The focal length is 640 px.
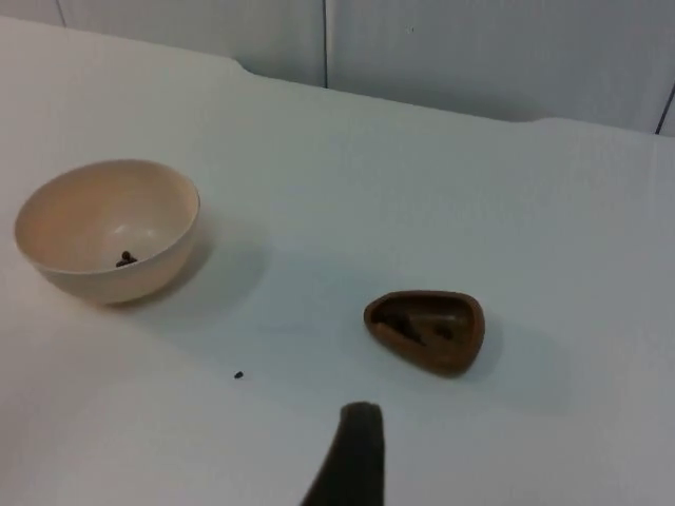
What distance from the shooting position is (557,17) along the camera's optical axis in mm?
678

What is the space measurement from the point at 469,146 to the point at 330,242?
22.1 cm

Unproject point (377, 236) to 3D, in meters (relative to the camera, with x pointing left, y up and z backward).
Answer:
(-0.039, 0.033, -0.610)

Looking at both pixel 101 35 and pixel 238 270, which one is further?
pixel 101 35

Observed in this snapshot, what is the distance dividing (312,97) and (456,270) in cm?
33.1

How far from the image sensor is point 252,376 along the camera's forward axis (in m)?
0.496

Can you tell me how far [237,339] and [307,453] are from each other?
0.118 metres

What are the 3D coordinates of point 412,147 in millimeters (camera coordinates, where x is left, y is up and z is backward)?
(-85, 139, -715)

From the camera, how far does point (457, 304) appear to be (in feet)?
1.707

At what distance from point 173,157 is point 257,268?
202mm

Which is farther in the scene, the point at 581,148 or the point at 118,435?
the point at 581,148

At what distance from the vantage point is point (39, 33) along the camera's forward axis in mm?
914

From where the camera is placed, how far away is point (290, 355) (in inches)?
20.10

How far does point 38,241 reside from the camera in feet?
1.763

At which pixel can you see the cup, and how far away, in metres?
[425, 329], 0.523 metres

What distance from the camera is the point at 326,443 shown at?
456 mm

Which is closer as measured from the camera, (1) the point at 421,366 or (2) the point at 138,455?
(2) the point at 138,455

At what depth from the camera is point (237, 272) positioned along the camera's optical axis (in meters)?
0.577
